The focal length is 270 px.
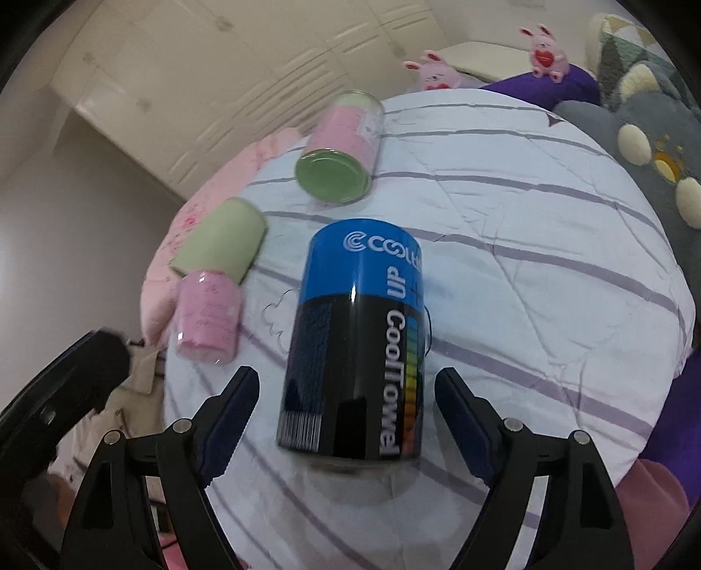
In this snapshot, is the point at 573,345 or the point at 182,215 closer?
the point at 573,345

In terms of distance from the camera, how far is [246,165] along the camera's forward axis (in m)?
1.11

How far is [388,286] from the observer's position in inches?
4.39

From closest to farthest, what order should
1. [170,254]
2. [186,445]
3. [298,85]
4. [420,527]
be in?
[186,445] < [420,527] < [170,254] < [298,85]

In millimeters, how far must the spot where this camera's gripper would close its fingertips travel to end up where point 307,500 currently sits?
88

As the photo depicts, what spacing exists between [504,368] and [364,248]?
0.09 meters

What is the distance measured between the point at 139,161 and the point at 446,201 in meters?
2.37

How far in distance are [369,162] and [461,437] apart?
21.4 cm

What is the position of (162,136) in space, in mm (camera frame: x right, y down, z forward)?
(-1353, -1216, 1375)

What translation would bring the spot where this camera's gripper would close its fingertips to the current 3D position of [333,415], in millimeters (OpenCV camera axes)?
(-6, 3, -40)

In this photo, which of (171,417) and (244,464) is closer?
(244,464)

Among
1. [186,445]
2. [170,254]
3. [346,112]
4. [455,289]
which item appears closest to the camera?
[186,445]

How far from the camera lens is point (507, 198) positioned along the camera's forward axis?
15.1 cm

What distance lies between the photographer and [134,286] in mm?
2095

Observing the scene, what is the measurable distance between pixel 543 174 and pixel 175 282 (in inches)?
41.45

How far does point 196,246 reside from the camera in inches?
9.43

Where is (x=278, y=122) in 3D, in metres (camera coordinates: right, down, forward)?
(-0.472, -1.249, 1.552)

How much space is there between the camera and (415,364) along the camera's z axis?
10.6 cm

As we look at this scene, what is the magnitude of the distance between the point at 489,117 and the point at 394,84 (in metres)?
1.82

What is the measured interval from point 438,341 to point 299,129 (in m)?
1.97

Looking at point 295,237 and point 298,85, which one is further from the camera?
point 298,85

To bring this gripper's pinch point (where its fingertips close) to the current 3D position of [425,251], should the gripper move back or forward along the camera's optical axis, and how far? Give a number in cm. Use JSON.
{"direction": "forward", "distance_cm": 4.1}

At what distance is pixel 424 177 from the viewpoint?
20.1cm

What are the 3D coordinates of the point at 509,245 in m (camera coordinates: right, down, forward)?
(0.098, -0.033, 0.138)

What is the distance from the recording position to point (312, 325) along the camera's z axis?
0.359ft

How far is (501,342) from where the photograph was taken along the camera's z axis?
0.12 m

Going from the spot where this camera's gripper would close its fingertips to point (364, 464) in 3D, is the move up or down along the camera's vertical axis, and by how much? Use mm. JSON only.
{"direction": "down", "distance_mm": 20}
